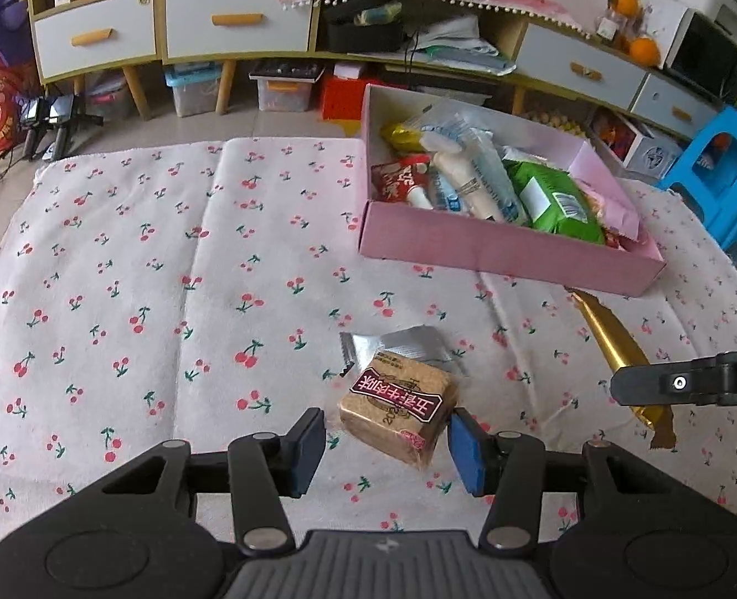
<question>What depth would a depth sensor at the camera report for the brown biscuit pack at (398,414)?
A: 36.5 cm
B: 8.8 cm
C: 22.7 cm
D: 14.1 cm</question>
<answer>D: 14.1 cm</answer>
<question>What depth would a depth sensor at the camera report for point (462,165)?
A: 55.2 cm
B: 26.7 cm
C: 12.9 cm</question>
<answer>B: 26.7 cm</answer>
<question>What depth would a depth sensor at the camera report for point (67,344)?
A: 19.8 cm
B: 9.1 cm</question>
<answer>A: 19.8 cm</answer>
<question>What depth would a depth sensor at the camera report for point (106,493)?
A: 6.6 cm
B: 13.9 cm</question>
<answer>A: 6.6 cm</answer>
